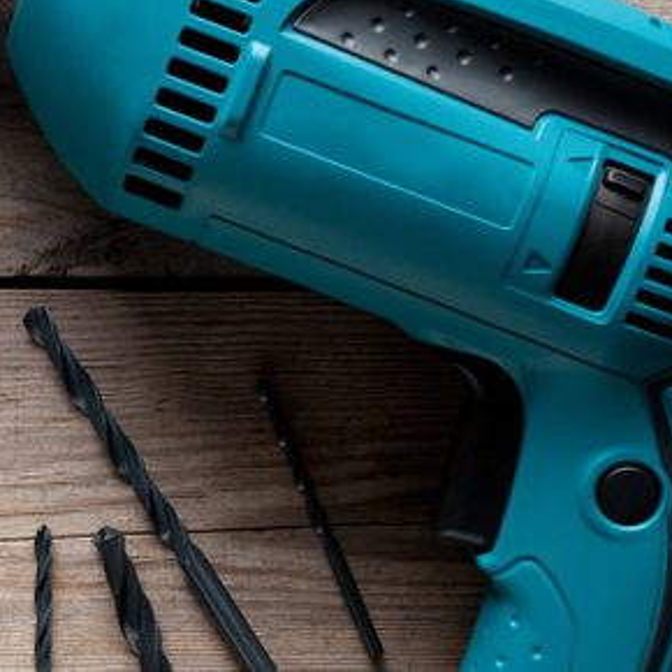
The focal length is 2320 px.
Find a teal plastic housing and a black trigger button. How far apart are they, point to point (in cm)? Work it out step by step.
Teal plastic housing: at (390, 170), depth ≈ 51.3 cm
Black trigger button: at (480, 457), depth ≈ 54.9 cm
Offset across the image ≈ 7.4 cm
Depth offset = 54.9 - 51.3 = 3.6 cm
Distance = √(offset across the image² + depth offset²) = √(7.4² + 3.6²) = 8.2 cm
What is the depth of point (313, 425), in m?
0.583
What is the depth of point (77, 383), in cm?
57.7
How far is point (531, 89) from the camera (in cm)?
51.8
